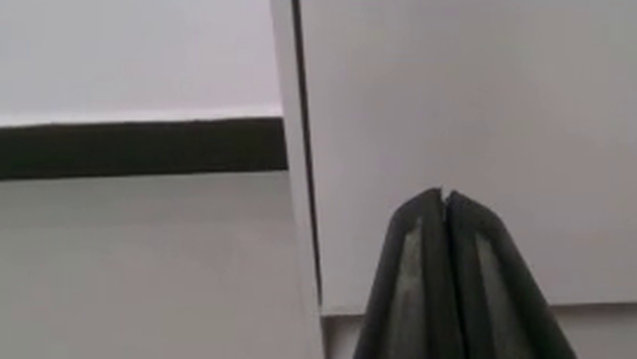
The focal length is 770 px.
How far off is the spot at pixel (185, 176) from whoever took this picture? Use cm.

70.0 cm.

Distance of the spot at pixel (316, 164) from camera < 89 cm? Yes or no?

Yes.

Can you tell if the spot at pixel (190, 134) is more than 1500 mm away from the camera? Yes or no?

No.

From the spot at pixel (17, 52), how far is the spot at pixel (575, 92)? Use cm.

44.4 cm.

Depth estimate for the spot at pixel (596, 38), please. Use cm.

32.1 cm.

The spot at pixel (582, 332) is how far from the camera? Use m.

0.578 m.

